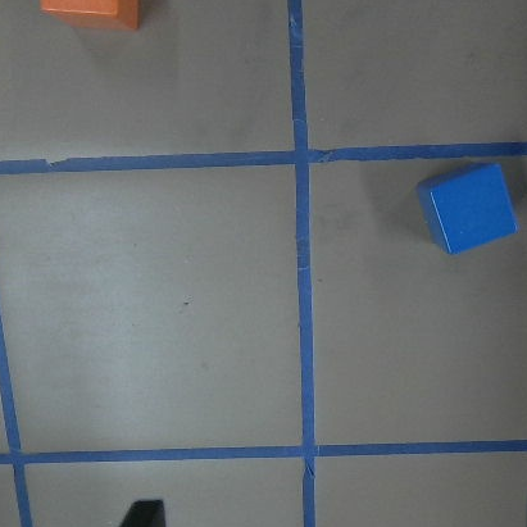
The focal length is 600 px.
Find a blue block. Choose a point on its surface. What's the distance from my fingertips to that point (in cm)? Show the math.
Where the fingertips would meet: pixel (342, 509), depth ≈ 16.0 cm
Blue block: pixel (466, 201), depth ≈ 39.9 cm
Forward = object depth - fingertip depth = 39.9 - 16.0 = 23.9 cm
Right of the fingertips ≈ 10.0 cm
Down from the fingertips ≈ -12.0 cm
Straight-line distance = sqrt(forward^2 + right^2 + down^2) = sqrt(23.9^2 + 10.0^2 + (-12.0)^2) = 28.6 cm
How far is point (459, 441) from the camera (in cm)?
49.6
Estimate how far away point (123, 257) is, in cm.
46.2
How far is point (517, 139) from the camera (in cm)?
43.9
